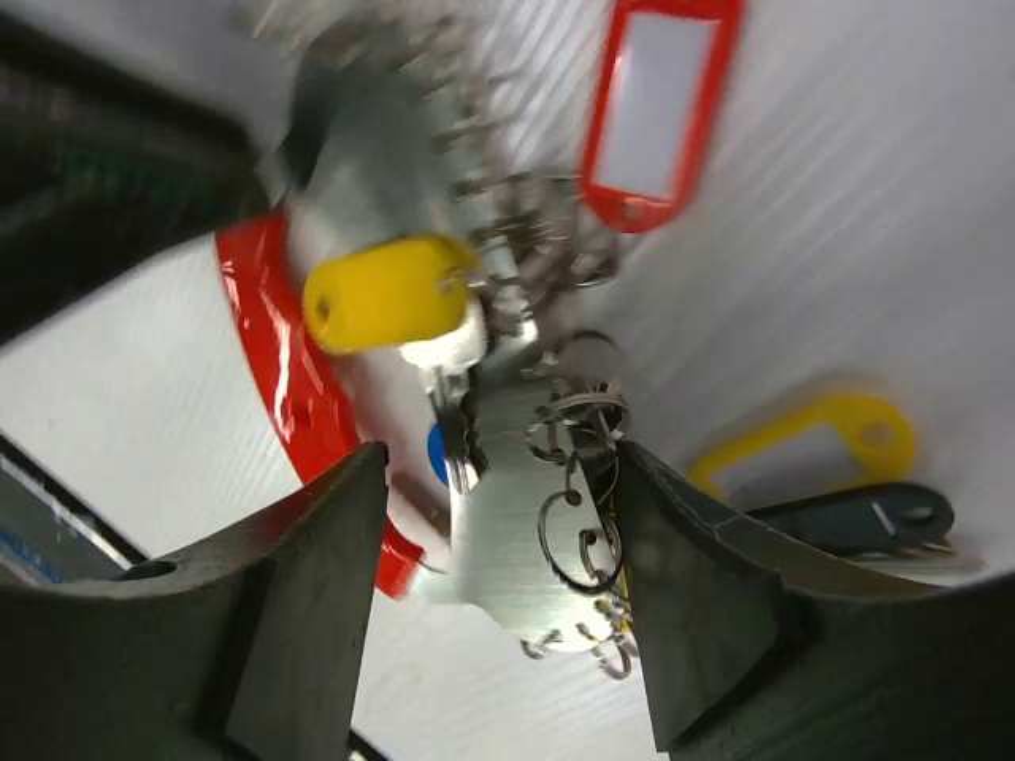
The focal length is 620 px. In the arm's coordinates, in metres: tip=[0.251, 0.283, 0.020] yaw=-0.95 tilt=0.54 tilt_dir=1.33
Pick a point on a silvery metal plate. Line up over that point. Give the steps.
Silvery metal plate: pixel (508, 547)
Where the gripper would land: (499, 452)
Gap right in the picture ≈ 0.006 m
Gap up in the picture ≈ -0.019 m
Picture right, in the arm's axes = (cos(yaw), sin(yaw)) = (cos(-0.95), sin(-0.95)) = (0.582, -0.813)
Picture up, in the arm's axes = (-sin(yaw), cos(yaw)) = (0.813, 0.582)
Move = gap right × picture right + gap up × picture up = 0.006 × (0.582, -0.813) + (-0.019) × (0.813, 0.582) = (-0.012, -0.016) m
Target = tip + move = (0.251, 0.283) + (-0.012, -0.016) = (0.239, 0.267) m
Distance to move = √((-0.012)² + (-0.016)²) = 0.02000 m
Lined up before moving (within 0.02 m)? 0.02000 ≥ 0.02, so no
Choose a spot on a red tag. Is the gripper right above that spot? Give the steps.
Red tag: pixel (658, 111)
Where the gripper would land: (499, 452)
Gap right in the picture ≈ 0.027 m
Gap up in the picture ≈ 0.076 m
Picture right, in the arm's axes = (cos(yaw), sin(yaw)) = (cos(-0.95), sin(-0.95)) = (0.582, -0.813)
Picture up, in the arm's axes = (-sin(yaw), cos(yaw)) = (0.813, 0.582)
Move = gap right × picture right + gap up × picture up = 0.027 × (0.582, -0.813) + 0.076 × (0.813, 0.582) = (0.078, 0.022) m
Target = tip + move = (0.251, 0.283) + (0.078, 0.022) = (0.329, 0.305) m
Distance to move = √(0.078² + 0.022²) = 0.081 m
Lined up (within 0.02 m)? 0.081 ≥ 0.02, so no
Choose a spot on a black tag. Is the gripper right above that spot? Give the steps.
Black tag: pixel (865, 516)
Where the gripper would land: (499, 452)
Gap right in the picture ≈ 0.080 m
Gap up in the picture ≈ 0.000 m
Picture right, in the arm's axes = (cos(yaw), sin(yaw)) = (cos(-0.95), sin(-0.95)) = (0.582, -0.813)
Picture up, in the arm's axes = (-sin(yaw), cos(yaw)) = (0.813, 0.582)
Move = gap right × picture right + gap up × picture up = 0.080 × (0.582, -0.813) + 0.000 × (0.813, 0.582) = (0.047, -0.065) m
Target = tip + move = (0.251, 0.283) + (0.047, -0.065) = (0.298, 0.218) m
Distance to move = √(0.047² + (-0.065)²) = 0.080 m
Lined up (within 0.02 m)? 0.080 ≥ 0.02, so no
